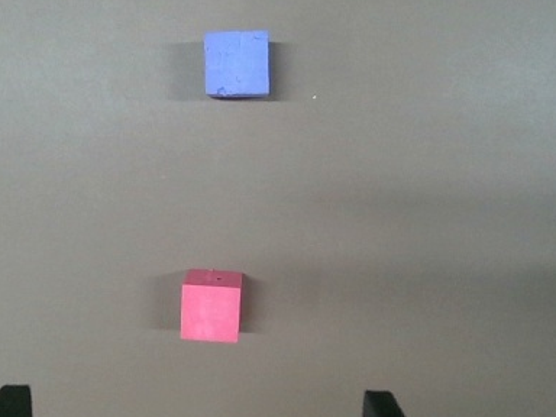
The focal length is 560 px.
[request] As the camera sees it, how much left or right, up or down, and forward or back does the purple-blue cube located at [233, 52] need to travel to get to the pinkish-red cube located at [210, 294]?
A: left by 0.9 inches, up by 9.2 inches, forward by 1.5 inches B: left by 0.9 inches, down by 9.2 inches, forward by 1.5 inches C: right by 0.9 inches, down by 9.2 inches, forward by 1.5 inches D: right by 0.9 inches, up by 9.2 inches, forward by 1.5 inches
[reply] B: left by 0.9 inches, down by 9.2 inches, forward by 1.5 inches
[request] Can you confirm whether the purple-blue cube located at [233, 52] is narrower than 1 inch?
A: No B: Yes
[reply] A: No
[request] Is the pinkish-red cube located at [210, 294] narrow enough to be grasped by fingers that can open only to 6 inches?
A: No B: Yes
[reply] B: Yes
